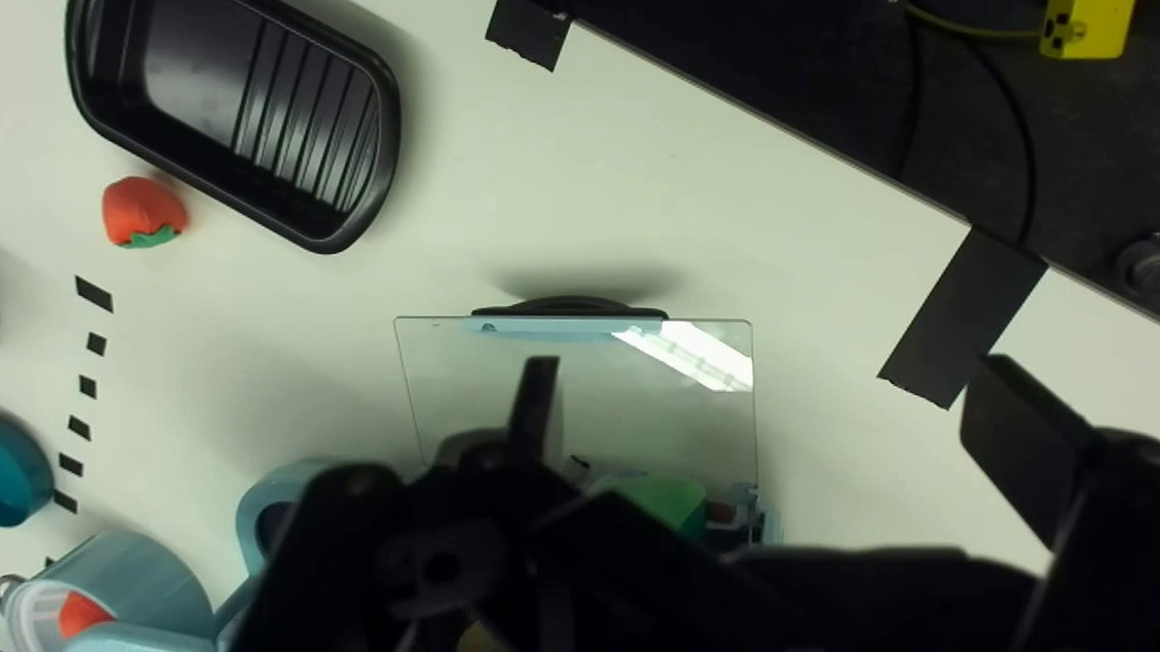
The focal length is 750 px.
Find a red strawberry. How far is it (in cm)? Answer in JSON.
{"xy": [143, 212], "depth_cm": 56.3}
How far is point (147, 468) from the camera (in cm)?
71.6
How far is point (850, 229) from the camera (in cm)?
46.6
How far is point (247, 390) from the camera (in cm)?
64.7
